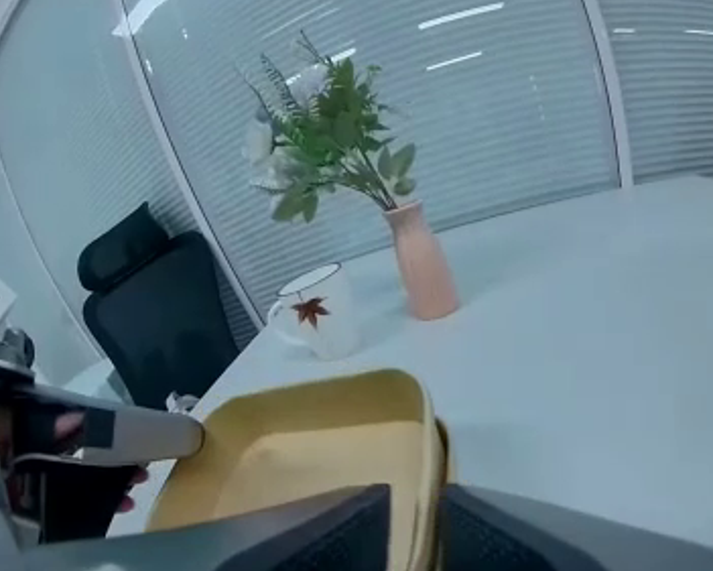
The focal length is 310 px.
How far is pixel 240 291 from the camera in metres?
0.950

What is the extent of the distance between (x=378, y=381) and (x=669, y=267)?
0.339m

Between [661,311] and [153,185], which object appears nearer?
[661,311]

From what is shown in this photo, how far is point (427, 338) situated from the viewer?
31.0 centimetres

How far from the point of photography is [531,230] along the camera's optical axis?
0.493m

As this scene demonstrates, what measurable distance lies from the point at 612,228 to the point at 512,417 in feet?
1.278

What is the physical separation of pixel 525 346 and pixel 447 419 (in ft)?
0.316

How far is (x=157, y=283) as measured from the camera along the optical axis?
886 millimetres

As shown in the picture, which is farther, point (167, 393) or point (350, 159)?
point (167, 393)

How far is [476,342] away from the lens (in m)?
0.267

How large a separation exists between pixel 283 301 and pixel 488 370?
21.5 centimetres

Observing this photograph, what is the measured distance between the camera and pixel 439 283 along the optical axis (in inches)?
12.96

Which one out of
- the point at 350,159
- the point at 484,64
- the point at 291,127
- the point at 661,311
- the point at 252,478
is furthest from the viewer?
the point at 484,64

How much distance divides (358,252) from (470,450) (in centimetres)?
68.0

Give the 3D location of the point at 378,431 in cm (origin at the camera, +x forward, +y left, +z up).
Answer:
(15.1, -1.0, -7.7)

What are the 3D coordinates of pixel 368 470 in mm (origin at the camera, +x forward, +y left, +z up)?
(139, -4, -94)

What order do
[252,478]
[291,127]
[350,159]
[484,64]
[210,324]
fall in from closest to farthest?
[252,478], [291,127], [350,159], [484,64], [210,324]

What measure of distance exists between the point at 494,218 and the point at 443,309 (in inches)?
16.97

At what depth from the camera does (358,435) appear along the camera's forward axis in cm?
15.5

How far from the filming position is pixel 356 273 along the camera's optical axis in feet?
2.177

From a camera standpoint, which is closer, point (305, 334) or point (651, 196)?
point (305, 334)

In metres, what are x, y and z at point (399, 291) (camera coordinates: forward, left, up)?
(0.465, -0.064, -0.009)

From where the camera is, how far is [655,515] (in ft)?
0.244
